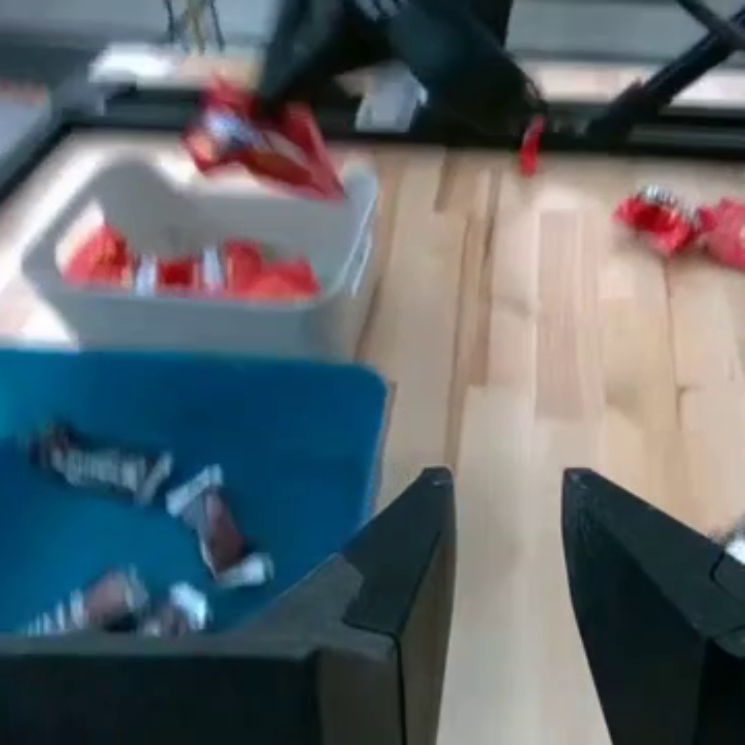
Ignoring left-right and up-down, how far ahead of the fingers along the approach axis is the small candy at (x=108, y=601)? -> Approximately 16.3 centimetres.
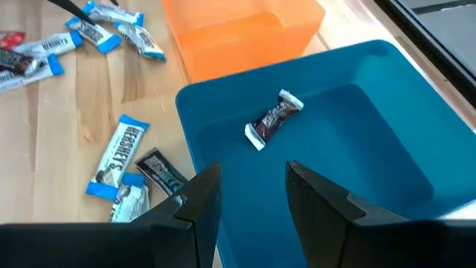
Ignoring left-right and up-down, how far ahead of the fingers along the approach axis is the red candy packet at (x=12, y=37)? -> Approximately 27.2 centimetres.
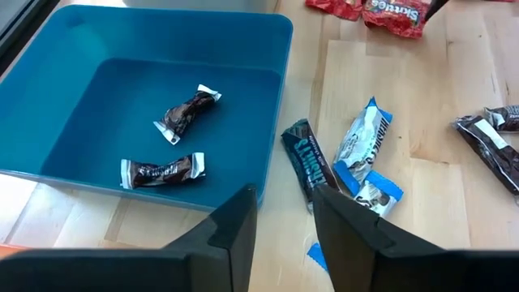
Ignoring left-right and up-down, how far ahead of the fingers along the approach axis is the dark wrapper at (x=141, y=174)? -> Approximately 11.2 centimetres.
